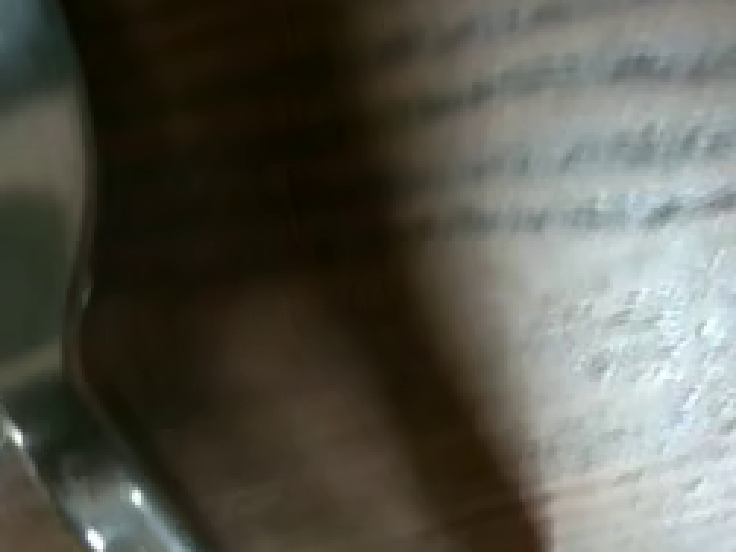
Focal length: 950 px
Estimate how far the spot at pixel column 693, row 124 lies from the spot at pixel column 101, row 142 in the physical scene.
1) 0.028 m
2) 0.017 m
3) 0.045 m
3) 0.045 m
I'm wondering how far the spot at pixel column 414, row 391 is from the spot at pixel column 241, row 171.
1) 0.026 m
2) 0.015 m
1) 0.026 m
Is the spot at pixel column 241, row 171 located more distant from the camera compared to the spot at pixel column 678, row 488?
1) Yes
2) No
2) No
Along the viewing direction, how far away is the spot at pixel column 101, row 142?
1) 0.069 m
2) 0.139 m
1) 0.069 m
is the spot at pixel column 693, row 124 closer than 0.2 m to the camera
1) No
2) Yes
2) Yes
